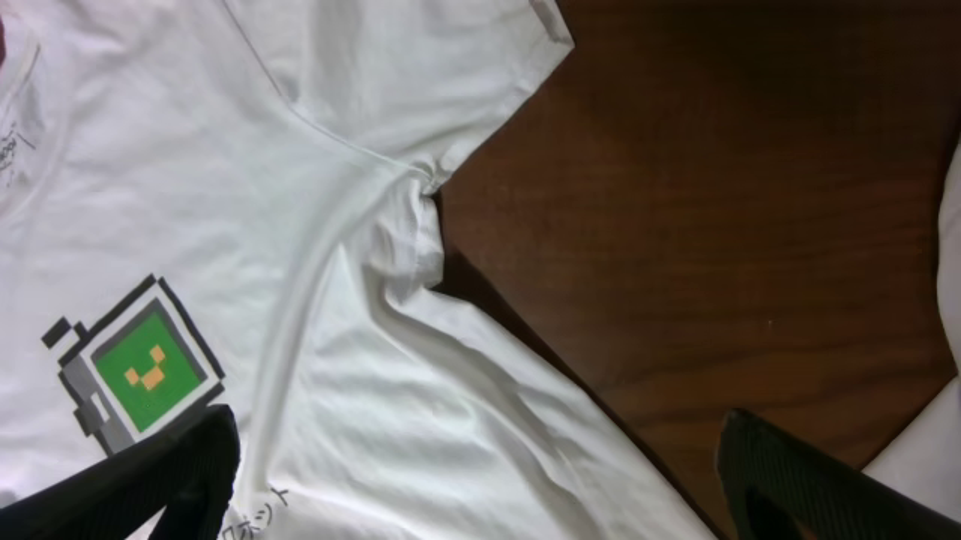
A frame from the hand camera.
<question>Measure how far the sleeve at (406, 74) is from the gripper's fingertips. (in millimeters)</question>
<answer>203</answer>
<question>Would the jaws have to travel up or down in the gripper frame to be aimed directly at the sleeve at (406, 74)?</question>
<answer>up</answer>
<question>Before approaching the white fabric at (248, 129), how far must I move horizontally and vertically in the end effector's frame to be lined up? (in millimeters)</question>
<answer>left 126; up 30</answer>
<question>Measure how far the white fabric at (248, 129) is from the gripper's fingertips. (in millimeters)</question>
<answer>239</answer>
